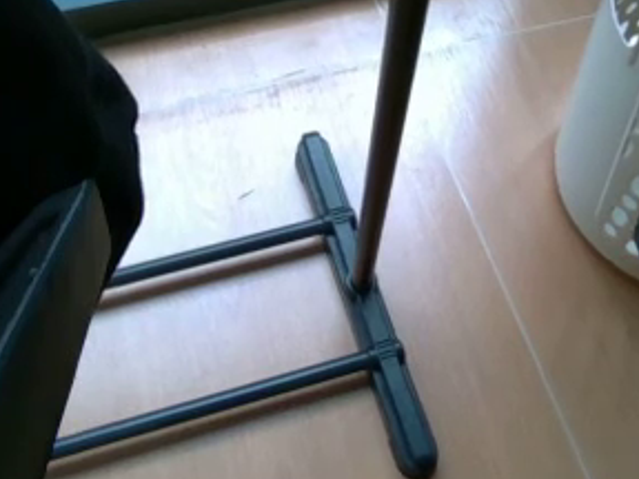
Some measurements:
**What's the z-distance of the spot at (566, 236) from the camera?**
33.8 in.

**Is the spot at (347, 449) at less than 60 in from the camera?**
yep

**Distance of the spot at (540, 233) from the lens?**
I'd say 33.8 in.

